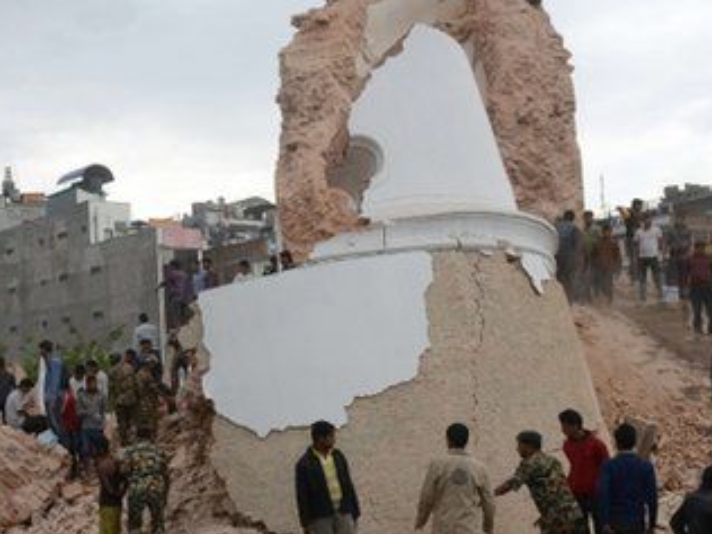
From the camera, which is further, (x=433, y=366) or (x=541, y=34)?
(x=541, y=34)

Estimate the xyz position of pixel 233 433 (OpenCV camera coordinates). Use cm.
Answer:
(-118, 160, 1089)

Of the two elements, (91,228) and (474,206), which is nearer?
(474,206)

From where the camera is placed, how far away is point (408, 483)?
976 centimetres

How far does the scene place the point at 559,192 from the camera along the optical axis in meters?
15.0

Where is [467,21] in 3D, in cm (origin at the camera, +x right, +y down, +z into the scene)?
(139, -308, 1457)

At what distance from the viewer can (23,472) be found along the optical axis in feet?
46.1

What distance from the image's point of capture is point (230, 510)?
425 inches

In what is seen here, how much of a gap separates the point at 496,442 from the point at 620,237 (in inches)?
386

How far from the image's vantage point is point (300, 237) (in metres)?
12.6

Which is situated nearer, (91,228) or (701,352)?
(701,352)

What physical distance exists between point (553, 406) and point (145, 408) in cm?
507

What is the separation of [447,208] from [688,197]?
164ft

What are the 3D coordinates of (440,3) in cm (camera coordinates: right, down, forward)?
(104, -327, 1439)

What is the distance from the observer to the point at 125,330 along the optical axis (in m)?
44.4

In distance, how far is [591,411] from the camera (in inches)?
438

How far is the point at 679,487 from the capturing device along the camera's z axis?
12.2 meters

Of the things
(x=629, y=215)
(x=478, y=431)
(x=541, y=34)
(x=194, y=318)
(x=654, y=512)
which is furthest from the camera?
(x=629, y=215)

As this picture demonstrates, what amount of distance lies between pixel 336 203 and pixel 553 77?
382cm

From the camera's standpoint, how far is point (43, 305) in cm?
4975

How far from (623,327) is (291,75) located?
21.2 ft

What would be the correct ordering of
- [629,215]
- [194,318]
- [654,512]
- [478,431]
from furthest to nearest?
[629,215]
[194,318]
[478,431]
[654,512]

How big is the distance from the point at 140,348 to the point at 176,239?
32295 millimetres
